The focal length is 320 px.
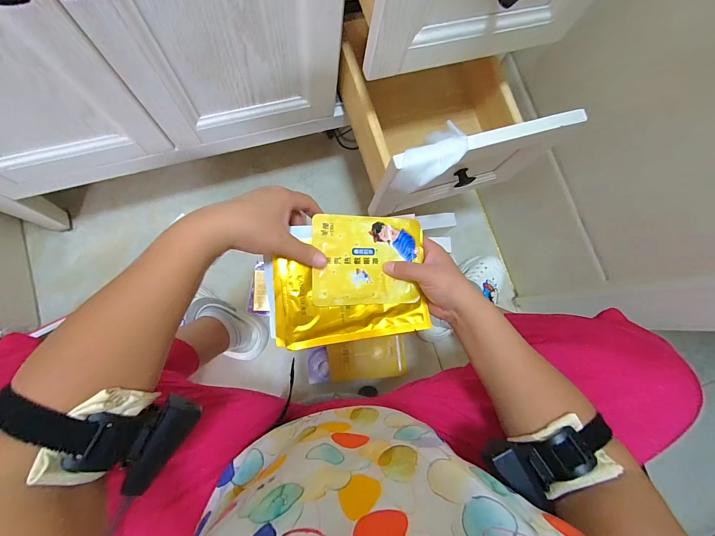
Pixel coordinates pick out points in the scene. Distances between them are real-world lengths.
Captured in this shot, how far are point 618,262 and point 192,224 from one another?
2.238 feet

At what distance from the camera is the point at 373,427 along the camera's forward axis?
33.6cm

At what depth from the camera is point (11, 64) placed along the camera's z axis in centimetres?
36.1

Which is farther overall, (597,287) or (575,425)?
(597,287)

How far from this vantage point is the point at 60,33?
33.6 centimetres

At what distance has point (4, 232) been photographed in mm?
670

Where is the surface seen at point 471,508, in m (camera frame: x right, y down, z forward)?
(0.077, 0.162, 0.216)

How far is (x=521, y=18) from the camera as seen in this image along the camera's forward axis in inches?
15.43

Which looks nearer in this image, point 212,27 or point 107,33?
point 107,33

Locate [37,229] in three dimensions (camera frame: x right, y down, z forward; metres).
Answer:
(-0.737, -0.089, 0.738)

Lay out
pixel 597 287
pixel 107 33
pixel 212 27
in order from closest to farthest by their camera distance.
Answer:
pixel 107 33, pixel 212 27, pixel 597 287

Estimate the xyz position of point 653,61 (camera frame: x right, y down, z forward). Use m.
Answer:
(0.443, -0.310, 0.481)

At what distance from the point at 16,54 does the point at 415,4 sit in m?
0.429

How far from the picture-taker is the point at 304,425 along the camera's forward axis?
348mm

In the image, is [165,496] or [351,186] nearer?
[165,496]

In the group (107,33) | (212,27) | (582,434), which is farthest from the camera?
(212,27)

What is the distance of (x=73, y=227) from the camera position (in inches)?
28.59

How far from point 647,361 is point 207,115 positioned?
714 mm

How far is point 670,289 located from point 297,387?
705 mm

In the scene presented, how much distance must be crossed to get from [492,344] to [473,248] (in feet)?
1.962

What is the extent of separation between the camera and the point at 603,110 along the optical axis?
1.838 feet

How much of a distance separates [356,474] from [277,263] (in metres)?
0.209

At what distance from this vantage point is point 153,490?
1.075 ft
